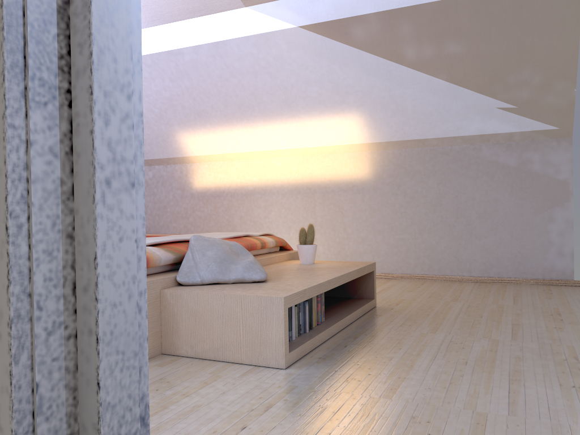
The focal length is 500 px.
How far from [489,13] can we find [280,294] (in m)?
2.81

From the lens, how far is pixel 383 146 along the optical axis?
189 inches

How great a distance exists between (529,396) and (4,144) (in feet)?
5.96

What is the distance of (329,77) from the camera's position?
4446 mm

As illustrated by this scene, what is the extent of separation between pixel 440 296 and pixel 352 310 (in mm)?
1066

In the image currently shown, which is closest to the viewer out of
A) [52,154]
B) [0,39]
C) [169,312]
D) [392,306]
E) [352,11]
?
[0,39]

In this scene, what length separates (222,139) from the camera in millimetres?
5349

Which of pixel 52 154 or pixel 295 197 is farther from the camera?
pixel 295 197

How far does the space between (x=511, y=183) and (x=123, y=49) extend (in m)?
4.30

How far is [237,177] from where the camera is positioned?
18.1 feet

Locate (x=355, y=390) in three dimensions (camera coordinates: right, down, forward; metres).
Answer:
(0.24, 0.64, 1.85)

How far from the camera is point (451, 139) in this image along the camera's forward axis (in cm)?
453

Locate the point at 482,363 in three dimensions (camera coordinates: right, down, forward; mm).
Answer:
(825, 624, 2149)

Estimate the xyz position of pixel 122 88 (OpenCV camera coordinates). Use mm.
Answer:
(-216, -166, 645)

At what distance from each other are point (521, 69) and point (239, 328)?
3113mm

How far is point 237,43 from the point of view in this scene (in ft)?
14.7

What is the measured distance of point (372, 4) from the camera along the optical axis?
3.89m

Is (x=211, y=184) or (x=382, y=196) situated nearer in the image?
(x=382, y=196)

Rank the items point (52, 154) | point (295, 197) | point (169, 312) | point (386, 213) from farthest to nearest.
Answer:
point (295, 197) → point (386, 213) → point (169, 312) → point (52, 154)

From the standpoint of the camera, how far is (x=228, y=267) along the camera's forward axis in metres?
2.55

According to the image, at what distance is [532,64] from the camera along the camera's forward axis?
386 centimetres

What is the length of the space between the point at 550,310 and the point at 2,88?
11.2ft

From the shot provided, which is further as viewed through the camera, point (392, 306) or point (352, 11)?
point (352, 11)
